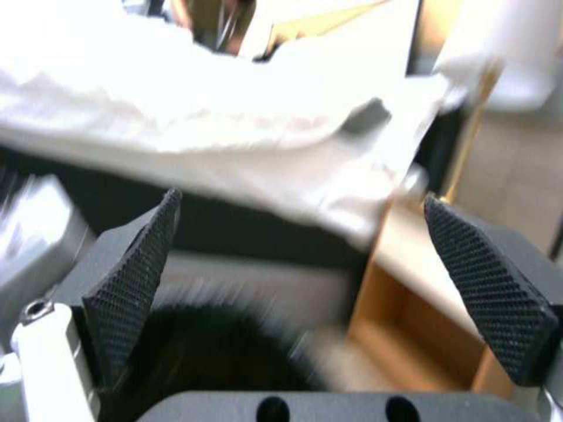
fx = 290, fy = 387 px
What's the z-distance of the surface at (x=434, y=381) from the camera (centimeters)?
I'd estimate 93.6 cm.
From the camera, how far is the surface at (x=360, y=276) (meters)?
Maybe 1.054 m.
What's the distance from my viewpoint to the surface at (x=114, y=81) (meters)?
0.514 m.
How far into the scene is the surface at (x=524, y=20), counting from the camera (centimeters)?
Maybe 76.4 cm.
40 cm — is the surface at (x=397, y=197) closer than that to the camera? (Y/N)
N
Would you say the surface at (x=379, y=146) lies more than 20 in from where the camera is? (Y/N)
Y
